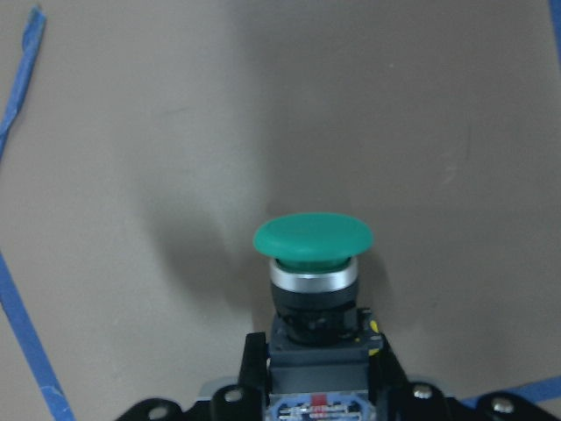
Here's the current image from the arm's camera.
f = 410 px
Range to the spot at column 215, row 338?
175 millimeters
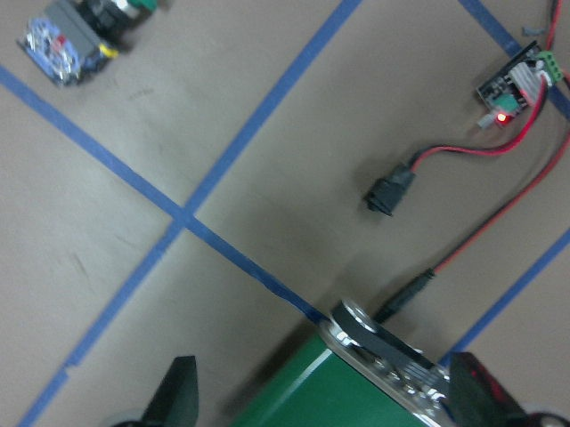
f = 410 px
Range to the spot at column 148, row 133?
284 millimeters
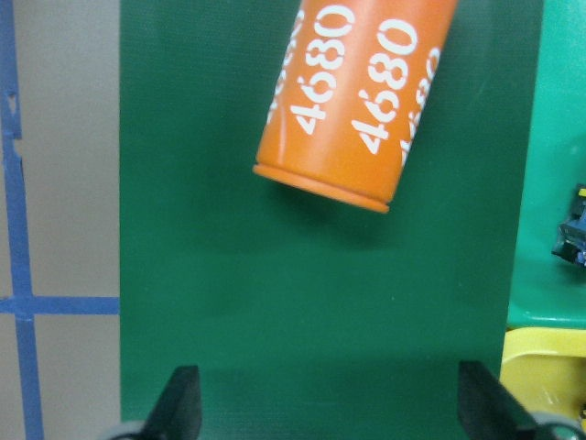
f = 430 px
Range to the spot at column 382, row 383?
168 millimeters
